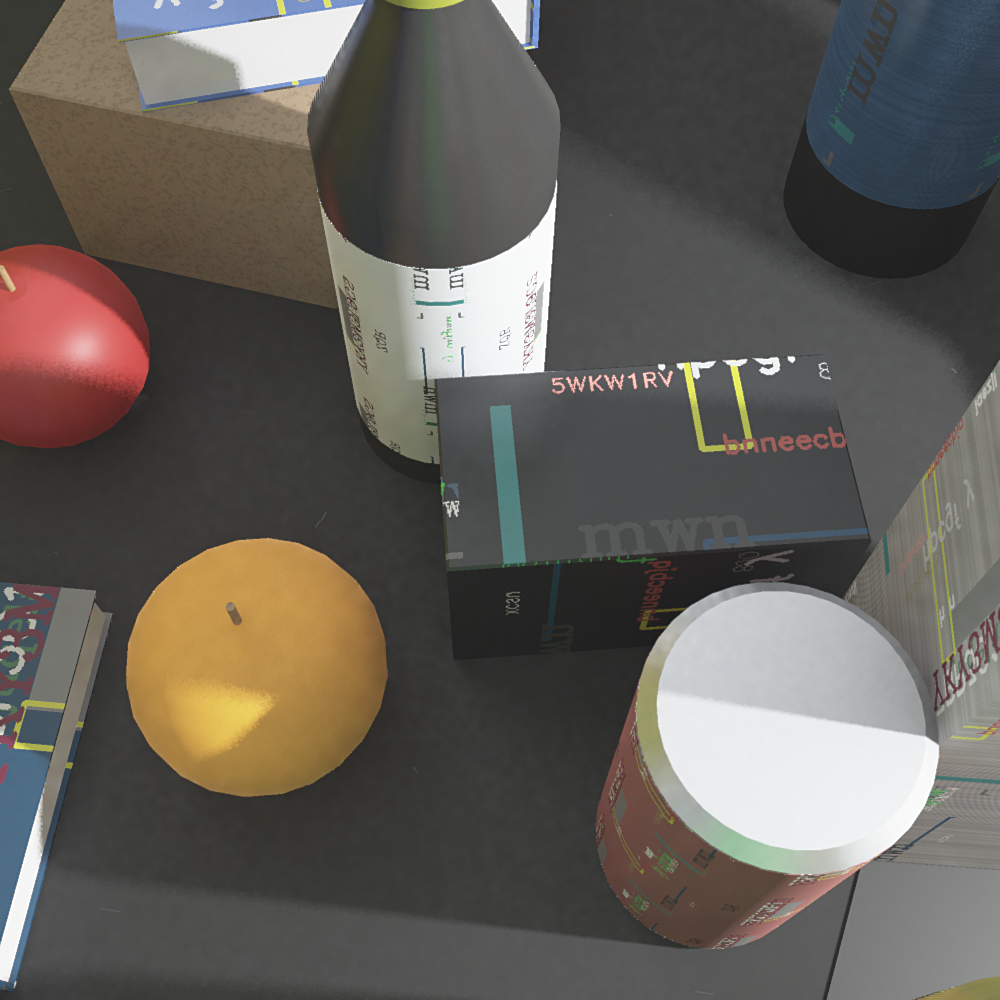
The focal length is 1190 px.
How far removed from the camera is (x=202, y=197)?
1.372 ft

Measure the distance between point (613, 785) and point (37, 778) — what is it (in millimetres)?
172

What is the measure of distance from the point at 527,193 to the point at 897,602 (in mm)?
139

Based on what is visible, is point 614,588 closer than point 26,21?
Yes

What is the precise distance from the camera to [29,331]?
0.377 meters

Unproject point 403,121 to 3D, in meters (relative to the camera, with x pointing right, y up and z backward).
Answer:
(-0.023, 0.091, -0.285)

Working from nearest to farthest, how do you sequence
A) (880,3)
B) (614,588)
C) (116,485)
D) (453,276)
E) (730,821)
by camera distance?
(730,821) < (453,276) < (614,588) < (880,3) < (116,485)

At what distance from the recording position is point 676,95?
0.513 metres

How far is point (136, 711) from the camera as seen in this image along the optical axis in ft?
1.092

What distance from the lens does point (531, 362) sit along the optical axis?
0.381 metres

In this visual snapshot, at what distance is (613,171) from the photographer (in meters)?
0.492

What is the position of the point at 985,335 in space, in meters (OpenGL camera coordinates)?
(0.186, 0.063, -0.454)

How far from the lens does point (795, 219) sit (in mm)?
474

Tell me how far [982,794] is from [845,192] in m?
0.239

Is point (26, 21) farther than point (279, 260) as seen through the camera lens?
Yes

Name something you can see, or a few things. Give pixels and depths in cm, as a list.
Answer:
- can (762, 763): 25.2 cm

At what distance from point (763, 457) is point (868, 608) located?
2.12 inches

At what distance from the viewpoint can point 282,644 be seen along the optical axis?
32.1 centimetres
